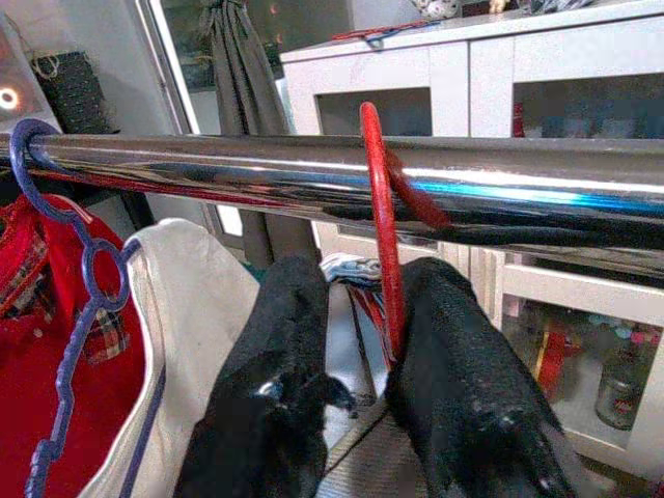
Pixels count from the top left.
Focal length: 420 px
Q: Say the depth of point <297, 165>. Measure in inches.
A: 4.5 inches
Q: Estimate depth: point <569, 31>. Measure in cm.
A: 50.5 centimeters
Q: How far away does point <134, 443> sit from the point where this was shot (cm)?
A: 24.4 centimeters
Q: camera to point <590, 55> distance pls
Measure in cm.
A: 50.3 centimeters
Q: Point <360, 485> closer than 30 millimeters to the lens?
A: No
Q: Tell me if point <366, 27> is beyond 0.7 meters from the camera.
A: Yes
